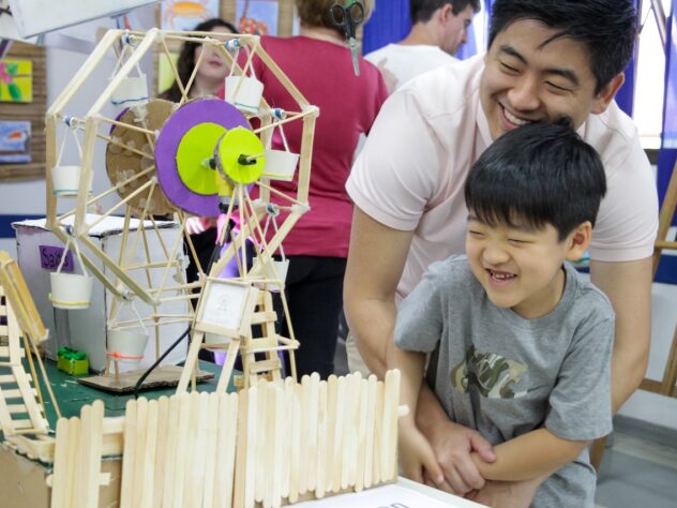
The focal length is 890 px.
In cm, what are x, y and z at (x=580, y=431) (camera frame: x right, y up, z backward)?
(31, -23, -113)

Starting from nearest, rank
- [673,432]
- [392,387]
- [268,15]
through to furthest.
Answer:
[392,387] < [673,432] < [268,15]

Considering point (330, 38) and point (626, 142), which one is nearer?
point (626, 142)

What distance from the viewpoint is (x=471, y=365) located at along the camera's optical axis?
1.18 metres

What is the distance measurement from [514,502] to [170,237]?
0.70 meters

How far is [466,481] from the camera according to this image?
119cm

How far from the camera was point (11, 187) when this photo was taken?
12.6ft

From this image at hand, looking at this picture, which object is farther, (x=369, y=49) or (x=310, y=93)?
(x=369, y=49)

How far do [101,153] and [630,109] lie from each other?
215cm

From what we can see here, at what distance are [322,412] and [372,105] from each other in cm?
142

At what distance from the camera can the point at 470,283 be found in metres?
1.18

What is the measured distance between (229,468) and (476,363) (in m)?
0.41

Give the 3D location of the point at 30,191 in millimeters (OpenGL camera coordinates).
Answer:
(-1334, 271, -3899)

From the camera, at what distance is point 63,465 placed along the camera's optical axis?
819 millimetres

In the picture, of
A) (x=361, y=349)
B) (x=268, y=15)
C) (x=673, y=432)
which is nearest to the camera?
(x=361, y=349)

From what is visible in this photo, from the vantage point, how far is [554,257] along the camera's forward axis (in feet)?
3.53

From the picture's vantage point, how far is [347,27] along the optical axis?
5.69ft

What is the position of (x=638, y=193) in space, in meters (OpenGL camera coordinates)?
(0.45, 0.09, -1.32)

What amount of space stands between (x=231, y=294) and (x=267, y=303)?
0.13 m

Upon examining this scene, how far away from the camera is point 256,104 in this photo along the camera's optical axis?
1.18m

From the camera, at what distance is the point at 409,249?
1439 mm

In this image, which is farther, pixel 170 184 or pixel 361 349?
pixel 361 349

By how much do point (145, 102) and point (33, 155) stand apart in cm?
293
